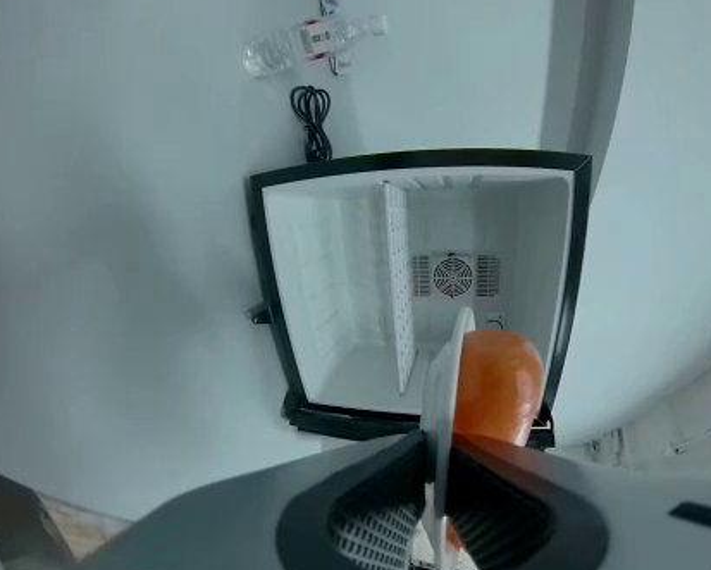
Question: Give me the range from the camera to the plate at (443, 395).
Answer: Estimated at 0.094 m.

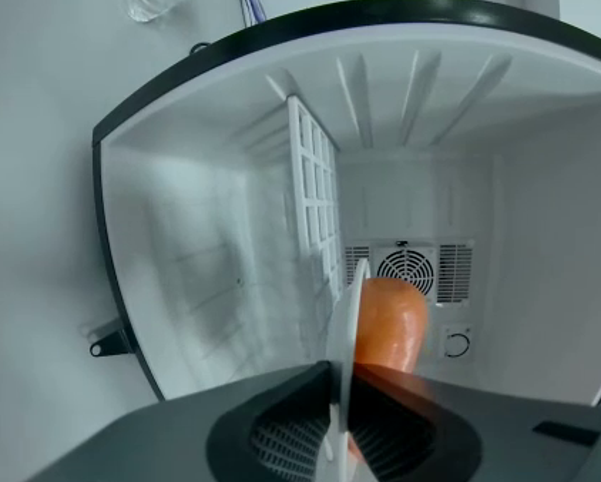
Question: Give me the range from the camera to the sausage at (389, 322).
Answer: Estimated at 0.100 m.

